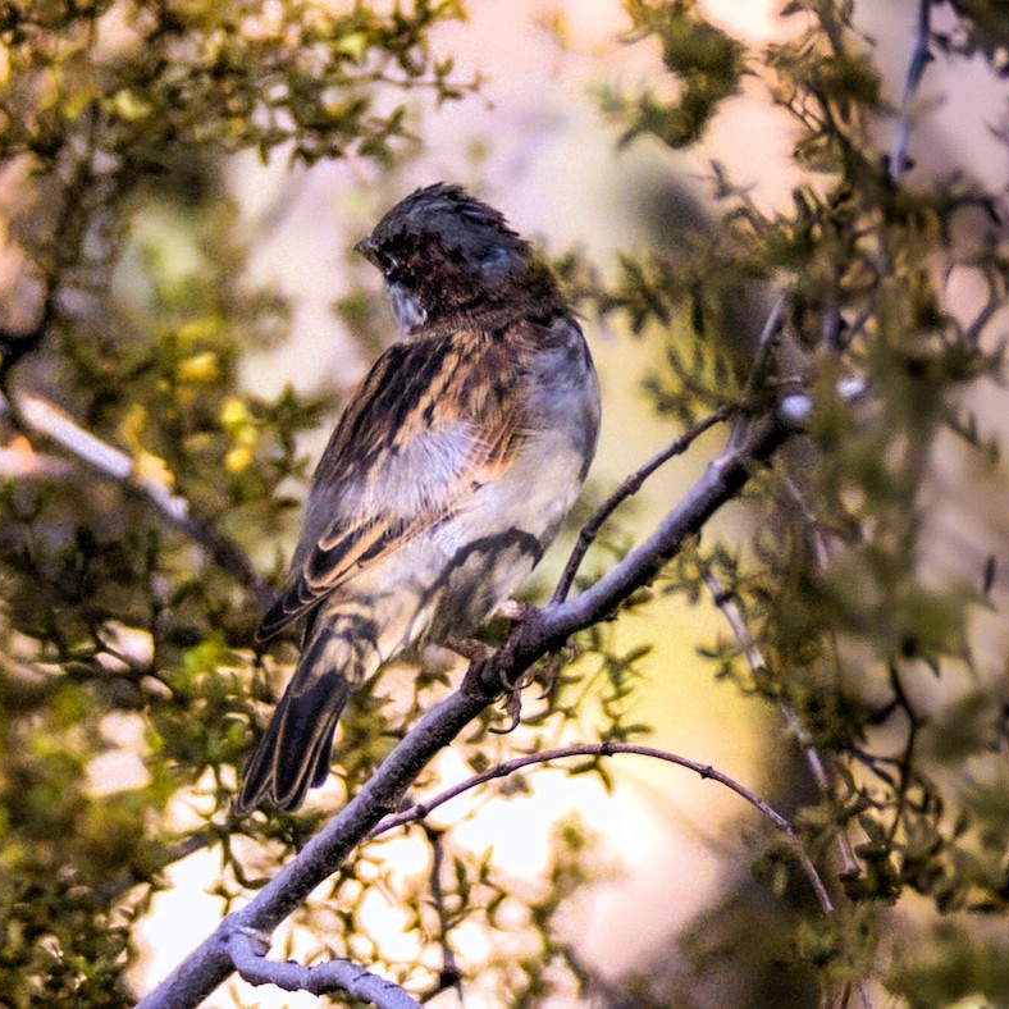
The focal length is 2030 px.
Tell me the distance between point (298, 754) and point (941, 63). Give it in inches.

6.9

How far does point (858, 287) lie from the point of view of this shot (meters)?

0.320

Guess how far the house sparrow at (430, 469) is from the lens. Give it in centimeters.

40.9

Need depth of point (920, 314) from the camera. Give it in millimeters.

307

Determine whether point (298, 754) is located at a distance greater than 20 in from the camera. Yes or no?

no

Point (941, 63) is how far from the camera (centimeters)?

33.6

